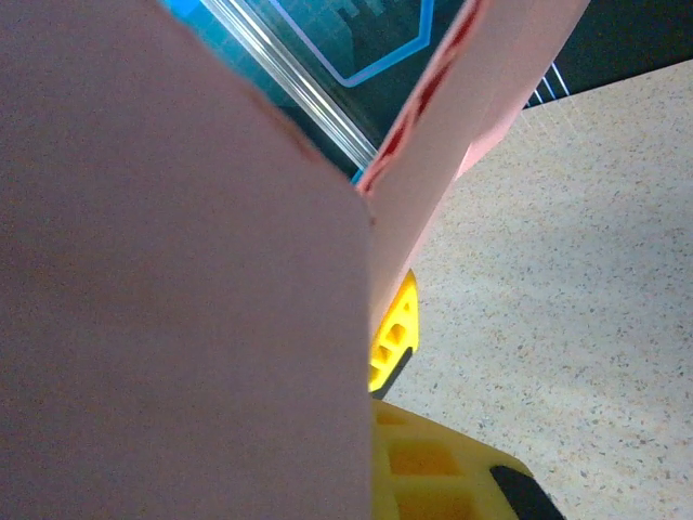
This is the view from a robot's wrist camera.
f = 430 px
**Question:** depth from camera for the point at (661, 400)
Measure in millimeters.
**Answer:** 264 mm

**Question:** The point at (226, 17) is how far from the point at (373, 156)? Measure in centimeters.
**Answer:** 36.2 cm

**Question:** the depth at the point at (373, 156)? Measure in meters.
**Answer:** 0.877 m

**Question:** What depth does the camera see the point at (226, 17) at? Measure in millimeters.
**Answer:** 710 mm

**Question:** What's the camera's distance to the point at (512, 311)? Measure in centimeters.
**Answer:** 38.6 cm

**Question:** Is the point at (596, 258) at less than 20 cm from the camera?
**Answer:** no

